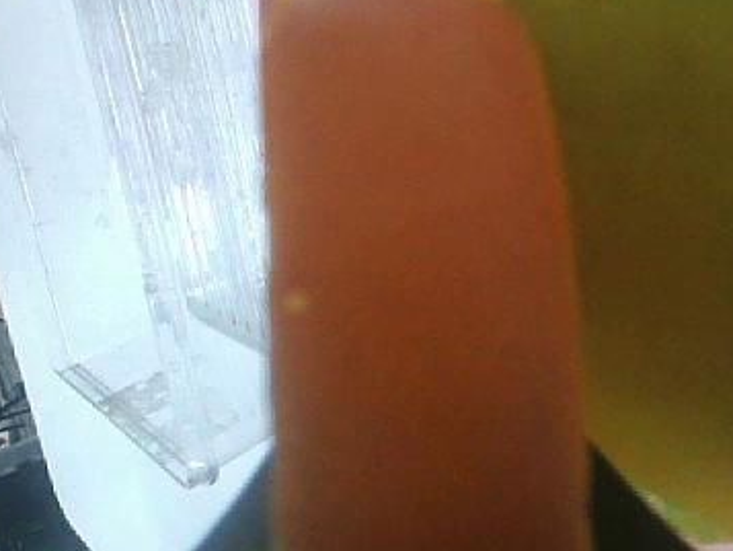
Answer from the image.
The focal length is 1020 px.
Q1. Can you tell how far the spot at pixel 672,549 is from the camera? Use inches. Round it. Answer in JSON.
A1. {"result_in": 3}

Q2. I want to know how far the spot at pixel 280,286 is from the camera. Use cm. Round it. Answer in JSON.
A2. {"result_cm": 7}

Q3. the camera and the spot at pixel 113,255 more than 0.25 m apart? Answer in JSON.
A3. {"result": true}

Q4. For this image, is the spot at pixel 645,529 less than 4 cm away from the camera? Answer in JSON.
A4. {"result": false}

